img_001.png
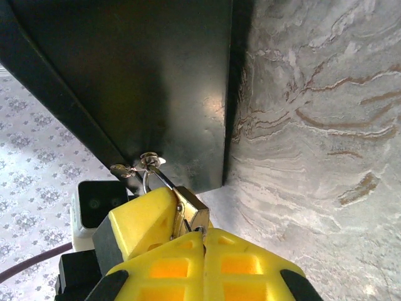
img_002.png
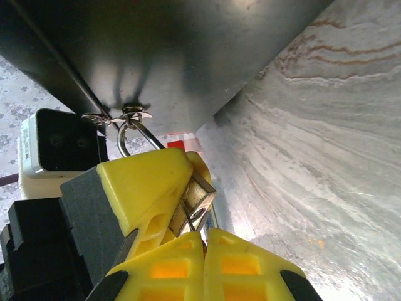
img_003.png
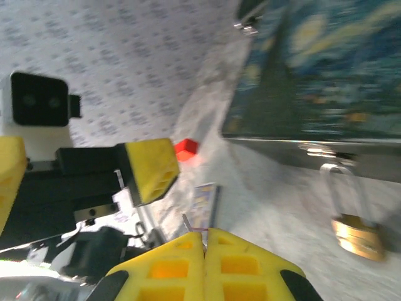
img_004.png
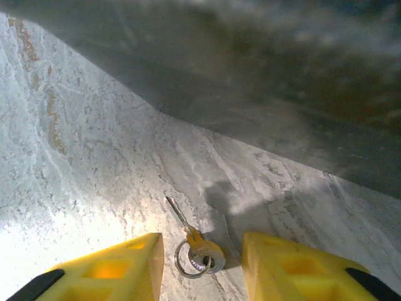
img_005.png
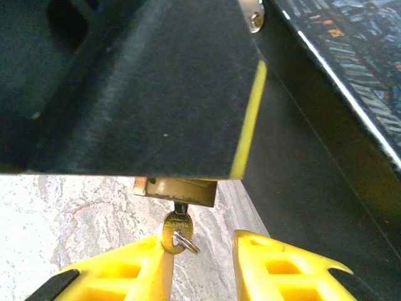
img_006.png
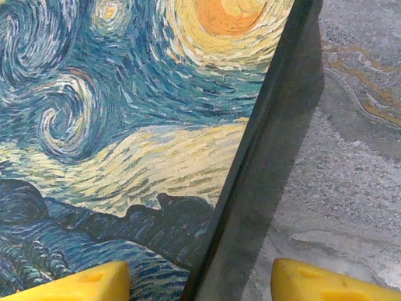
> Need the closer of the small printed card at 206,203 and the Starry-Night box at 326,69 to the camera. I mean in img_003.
The Starry-Night box
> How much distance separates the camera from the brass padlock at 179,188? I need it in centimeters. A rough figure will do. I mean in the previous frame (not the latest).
7 cm
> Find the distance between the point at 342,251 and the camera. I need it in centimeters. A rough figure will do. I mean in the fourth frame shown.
9 cm
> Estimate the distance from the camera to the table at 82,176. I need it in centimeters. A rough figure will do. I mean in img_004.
11 cm
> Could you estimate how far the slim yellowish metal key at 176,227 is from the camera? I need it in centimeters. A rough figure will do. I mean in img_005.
8 cm
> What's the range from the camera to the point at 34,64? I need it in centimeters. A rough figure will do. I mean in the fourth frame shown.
13 cm
